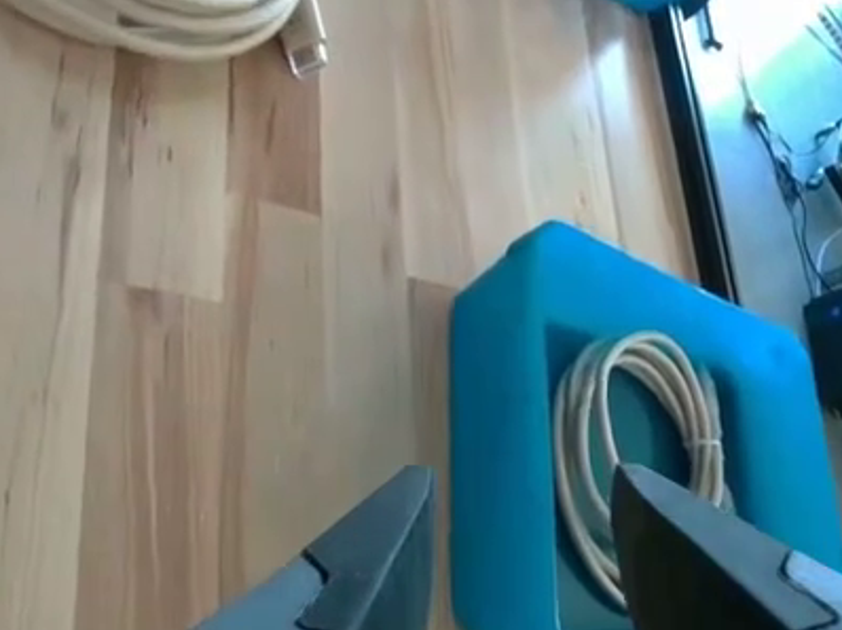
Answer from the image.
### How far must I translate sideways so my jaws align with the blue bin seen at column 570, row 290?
Right 4.2 cm.

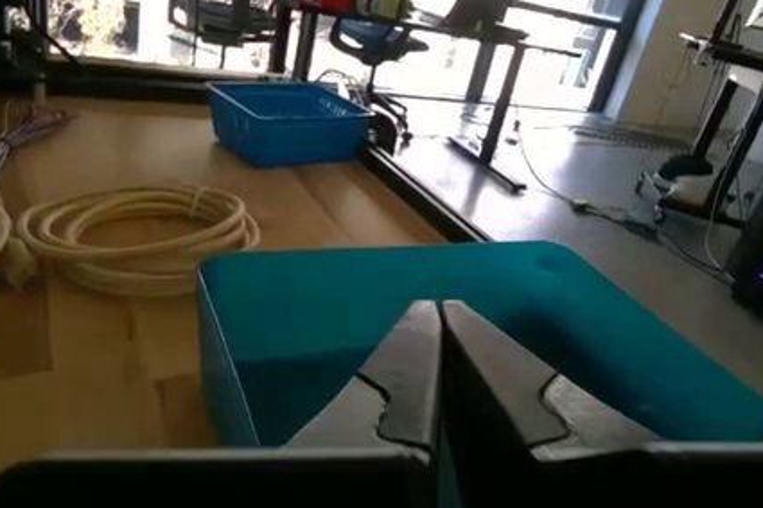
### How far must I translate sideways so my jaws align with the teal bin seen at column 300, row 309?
Left 6.0 cm.

